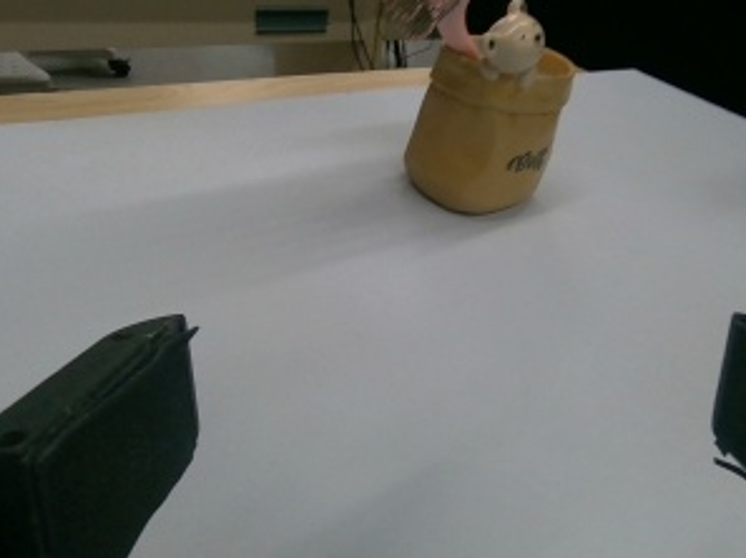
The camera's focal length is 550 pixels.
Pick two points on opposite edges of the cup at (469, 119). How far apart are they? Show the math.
Physical size ≈ 7.4 cm
Edges: (423, 105), (552, 146)
Size in the image = √((552 - 423)² + (146 - 105)²) = 135 px
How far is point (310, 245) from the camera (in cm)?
25.9
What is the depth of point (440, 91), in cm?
28.1
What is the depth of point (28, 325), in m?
0.192
